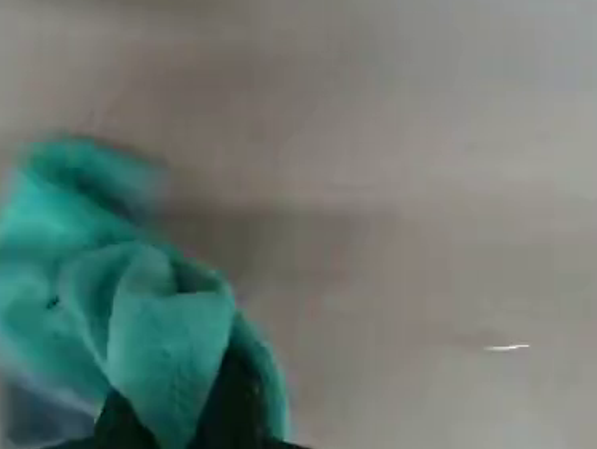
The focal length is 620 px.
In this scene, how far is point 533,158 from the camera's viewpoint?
0.664 ft

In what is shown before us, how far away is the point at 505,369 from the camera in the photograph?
255 mm

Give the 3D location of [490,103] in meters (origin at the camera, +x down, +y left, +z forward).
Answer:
(-0.036, -0.057, 0.190)

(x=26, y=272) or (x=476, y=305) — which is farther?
(x=476, y=305)

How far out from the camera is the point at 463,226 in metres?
0.21

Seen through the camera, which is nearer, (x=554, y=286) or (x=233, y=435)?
(x=233, y=435)

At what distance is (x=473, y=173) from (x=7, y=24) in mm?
146

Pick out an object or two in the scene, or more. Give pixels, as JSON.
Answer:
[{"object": "cloth", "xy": [110, 307]}]

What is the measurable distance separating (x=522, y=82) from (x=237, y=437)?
0.13 metres

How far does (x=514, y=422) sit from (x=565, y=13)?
0.17 metres

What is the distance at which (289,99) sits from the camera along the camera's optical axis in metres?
0.18

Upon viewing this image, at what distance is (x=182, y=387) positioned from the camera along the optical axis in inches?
4.79

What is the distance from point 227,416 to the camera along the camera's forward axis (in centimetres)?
12.0

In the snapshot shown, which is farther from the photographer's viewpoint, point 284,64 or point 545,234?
point 545,234

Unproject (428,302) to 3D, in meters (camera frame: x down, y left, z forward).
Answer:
(0.028, -0.046, 0.230)

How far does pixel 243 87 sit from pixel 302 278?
2.88 inches

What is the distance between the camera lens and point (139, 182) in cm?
18.7

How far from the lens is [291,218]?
0.663 ft
